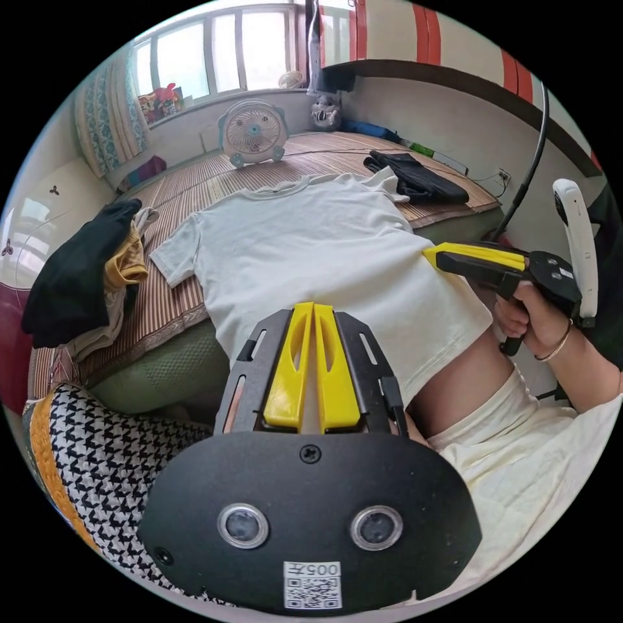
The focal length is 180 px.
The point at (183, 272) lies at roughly 305 millimeters from the camera.
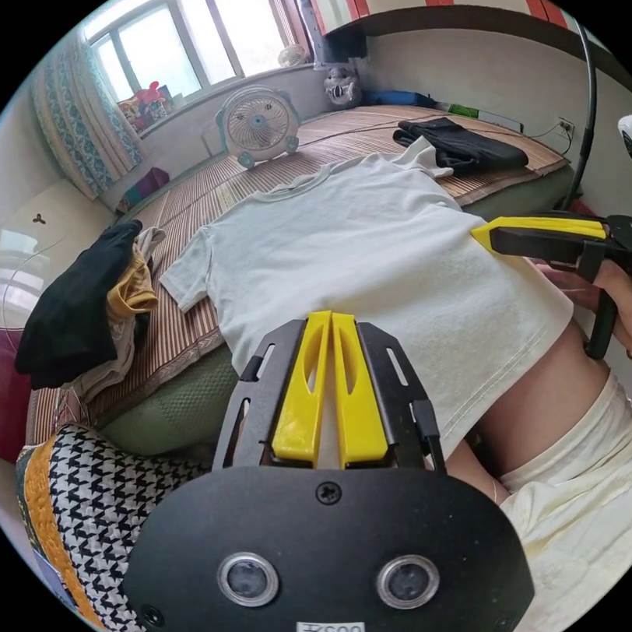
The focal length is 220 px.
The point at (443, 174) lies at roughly 392 millimeters from the camera.
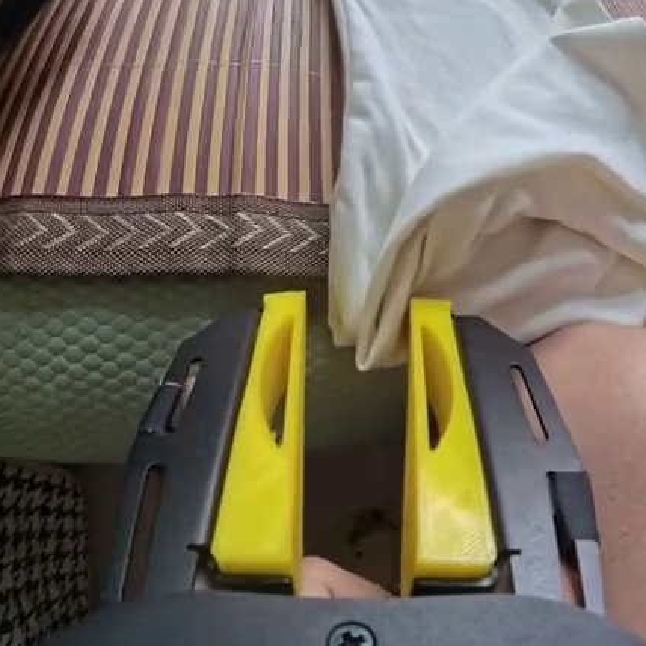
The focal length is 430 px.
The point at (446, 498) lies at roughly 70 millimeters from the camera.
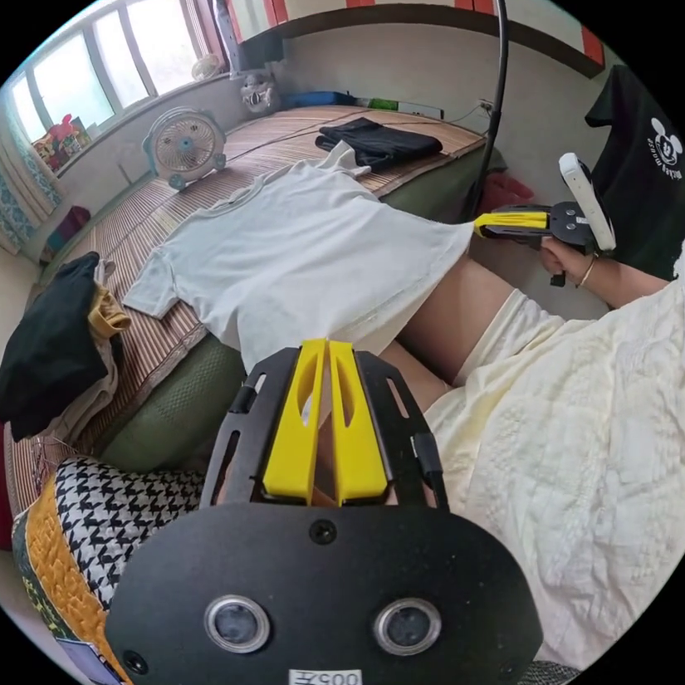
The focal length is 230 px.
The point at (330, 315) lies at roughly 277 millimeters from the camera.
